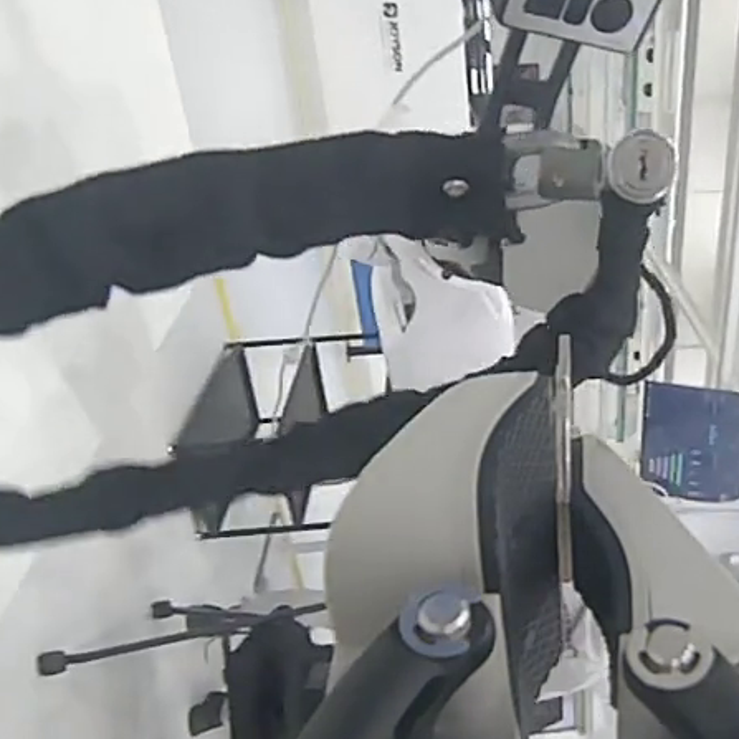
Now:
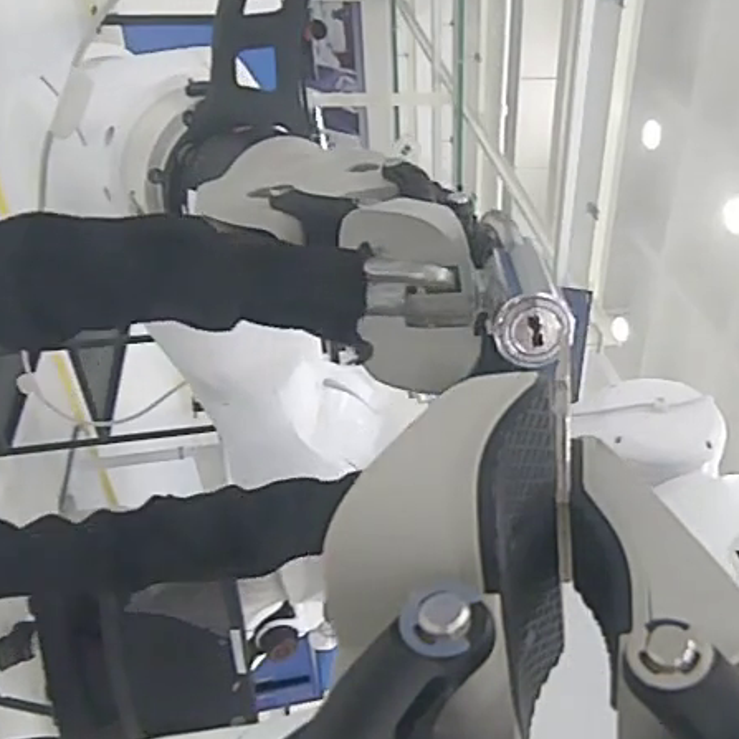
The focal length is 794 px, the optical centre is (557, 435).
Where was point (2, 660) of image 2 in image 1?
[195, 725]
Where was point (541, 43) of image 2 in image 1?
[707, 157]
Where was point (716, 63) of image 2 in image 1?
out of view
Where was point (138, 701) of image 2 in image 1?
out of view
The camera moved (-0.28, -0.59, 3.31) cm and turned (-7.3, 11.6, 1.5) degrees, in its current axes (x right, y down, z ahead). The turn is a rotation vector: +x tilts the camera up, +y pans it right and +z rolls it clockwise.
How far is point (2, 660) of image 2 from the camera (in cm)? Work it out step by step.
Same point in image 1: (195, 725)
Lens distortion: too large to triangulate
Depth by eye ≈ 207.0 cm
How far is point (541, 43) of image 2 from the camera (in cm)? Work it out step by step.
Same point in image 1: (707, 157)
Lens distortion: small
Corrected for the turn = (707, 157) rotated by (7.3, -11.6, -1.5) degrees = (539, 41)
Parallax in x = 539 − 541 = -2 px, too small to triangulate
Depth by eye ≈ 478.5 cm
